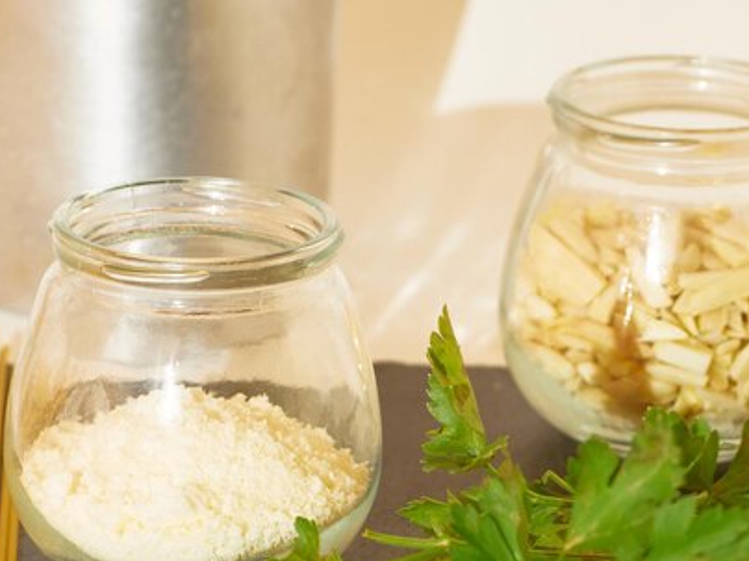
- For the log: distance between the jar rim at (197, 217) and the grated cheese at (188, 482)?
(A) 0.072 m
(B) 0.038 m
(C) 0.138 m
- (A)
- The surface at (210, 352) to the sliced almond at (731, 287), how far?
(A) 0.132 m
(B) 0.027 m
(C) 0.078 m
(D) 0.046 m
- (A)
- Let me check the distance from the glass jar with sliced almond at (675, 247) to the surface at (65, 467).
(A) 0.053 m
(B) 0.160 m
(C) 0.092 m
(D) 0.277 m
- (B)
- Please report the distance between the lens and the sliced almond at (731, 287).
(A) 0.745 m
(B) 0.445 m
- (A)
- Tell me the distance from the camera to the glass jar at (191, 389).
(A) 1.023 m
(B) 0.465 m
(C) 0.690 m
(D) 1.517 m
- (C)
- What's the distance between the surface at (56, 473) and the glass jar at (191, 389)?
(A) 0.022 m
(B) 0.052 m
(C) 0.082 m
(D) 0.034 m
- (D)
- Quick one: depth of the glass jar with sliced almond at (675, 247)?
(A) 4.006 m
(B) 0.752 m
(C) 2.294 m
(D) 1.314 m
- (B)
